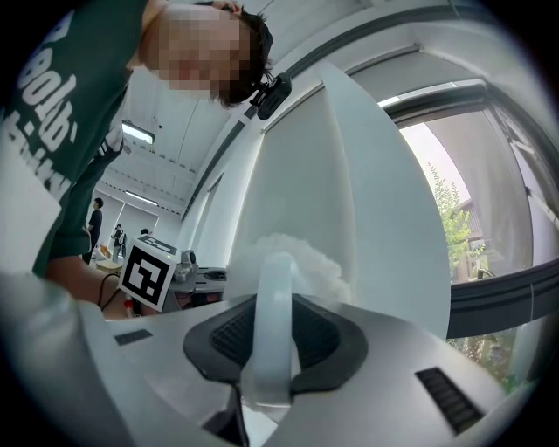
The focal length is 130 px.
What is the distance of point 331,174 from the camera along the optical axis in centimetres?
43.1

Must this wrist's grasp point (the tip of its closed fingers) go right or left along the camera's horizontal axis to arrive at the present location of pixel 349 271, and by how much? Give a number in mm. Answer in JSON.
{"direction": "right", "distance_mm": 179}

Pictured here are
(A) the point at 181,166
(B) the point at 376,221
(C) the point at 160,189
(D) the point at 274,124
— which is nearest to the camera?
(B) the point at 376,221

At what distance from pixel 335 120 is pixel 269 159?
1.631 feet

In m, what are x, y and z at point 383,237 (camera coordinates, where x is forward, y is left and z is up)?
(0.256, -0.238, -0.025)

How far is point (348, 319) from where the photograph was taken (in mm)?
60

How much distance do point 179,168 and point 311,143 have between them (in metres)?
2.74

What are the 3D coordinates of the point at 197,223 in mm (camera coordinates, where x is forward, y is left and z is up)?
(2081, 1400, 35)

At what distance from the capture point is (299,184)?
547mm

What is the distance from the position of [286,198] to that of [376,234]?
38.8 cm

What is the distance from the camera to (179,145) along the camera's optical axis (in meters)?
1.67

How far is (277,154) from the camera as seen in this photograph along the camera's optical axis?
804 millimetres

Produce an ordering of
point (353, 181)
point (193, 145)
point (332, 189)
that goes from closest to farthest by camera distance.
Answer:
point (353, 181) < point (332, 189) < point (193, 145)

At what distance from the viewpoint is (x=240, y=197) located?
0.93 m

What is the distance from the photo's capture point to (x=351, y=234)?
1.030 feet

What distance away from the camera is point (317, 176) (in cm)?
47.9

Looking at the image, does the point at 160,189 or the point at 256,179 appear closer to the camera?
the point at 256,179

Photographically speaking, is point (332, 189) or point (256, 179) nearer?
point (332, 189)

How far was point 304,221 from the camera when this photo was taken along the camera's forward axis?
1.489ft

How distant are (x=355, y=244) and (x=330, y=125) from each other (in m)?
0.58

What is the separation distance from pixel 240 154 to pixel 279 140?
0.35 m

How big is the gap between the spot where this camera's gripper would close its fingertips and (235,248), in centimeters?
72.2

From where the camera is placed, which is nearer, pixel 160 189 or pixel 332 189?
pixel 332 189

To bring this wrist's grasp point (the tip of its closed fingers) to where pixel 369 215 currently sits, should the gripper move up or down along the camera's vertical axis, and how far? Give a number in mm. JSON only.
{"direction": "up", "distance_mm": 80}

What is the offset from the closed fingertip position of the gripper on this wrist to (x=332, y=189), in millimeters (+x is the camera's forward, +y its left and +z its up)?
(301, -183, 171)

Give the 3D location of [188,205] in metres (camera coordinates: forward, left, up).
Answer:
(3.387, 2.633, 0.594)

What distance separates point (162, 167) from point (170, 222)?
3.42 meters
